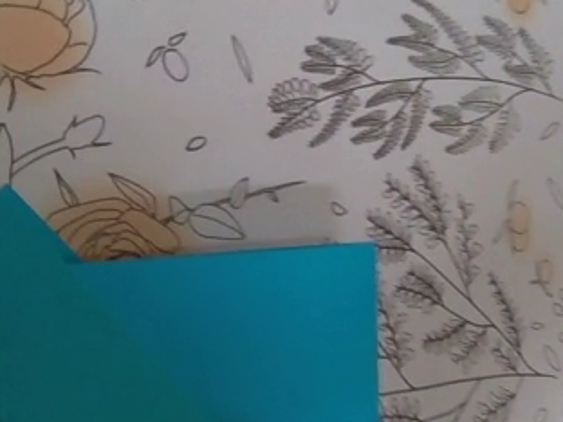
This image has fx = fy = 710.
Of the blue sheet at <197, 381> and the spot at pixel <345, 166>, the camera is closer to the blue sheet at <197, 381>.
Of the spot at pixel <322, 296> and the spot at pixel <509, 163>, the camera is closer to the spot at pixel <322, 296>.
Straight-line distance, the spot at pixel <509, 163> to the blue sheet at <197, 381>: 112 millimetres.
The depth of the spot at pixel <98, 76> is 115 millimetres.
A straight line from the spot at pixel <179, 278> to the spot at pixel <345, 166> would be 49 millimetres long.
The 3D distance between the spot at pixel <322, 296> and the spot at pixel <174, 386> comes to 40 millimetres.
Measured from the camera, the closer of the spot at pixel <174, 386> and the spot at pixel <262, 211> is the spot at pixel <174, 386>.
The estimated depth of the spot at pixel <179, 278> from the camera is 117 millimetres.
